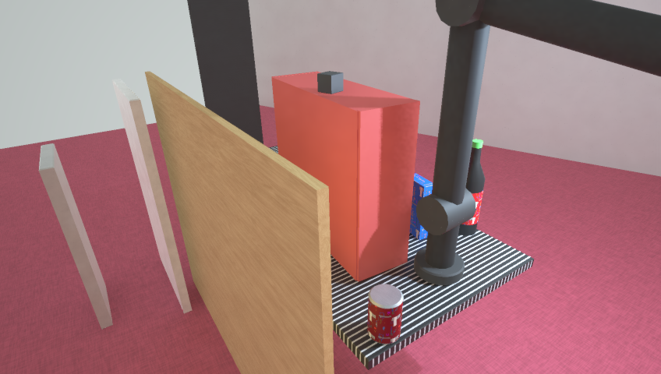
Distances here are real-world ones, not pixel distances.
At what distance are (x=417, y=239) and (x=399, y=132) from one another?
0.430 m

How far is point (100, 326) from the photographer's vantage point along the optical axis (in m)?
1.736

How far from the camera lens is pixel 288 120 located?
1.168 meters

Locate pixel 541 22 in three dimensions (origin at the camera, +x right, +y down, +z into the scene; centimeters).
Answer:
(35.5, -27.8, 63.7)

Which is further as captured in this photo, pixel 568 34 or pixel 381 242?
pixel 381 242

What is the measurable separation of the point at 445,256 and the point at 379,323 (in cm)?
28.5

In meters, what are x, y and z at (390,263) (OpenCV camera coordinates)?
(0.165, 0.212, 1.043)

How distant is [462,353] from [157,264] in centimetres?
165.7

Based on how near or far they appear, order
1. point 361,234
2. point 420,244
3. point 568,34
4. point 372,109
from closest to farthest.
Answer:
point 568,34, point 372,109, point 361,234, point 420,244

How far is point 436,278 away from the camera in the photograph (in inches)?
38.46

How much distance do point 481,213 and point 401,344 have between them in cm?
194.1

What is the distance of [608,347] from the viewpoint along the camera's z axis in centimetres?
157.1

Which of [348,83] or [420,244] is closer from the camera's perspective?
[348,83]

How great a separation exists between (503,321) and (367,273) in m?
1.047

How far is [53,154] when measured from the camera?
4.969ft

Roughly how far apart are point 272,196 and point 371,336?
393 mm

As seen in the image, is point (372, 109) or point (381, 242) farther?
point (381, 242)

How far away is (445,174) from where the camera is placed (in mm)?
880

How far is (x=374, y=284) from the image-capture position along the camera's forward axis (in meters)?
0.997

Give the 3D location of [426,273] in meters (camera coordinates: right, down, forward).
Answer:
(0.251, 0.225, 0.986)

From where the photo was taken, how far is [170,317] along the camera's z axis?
1.778 meters

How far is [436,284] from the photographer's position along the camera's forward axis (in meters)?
0.984

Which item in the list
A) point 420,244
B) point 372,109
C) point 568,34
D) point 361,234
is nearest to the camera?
point 568,34
